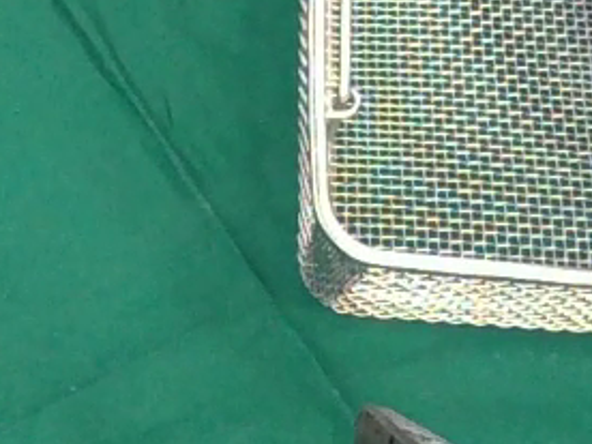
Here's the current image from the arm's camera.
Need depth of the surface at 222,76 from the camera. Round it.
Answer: about 46 cm
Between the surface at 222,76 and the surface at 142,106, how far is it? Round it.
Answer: about 4 cm
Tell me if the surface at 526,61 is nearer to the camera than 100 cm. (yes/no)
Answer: yes
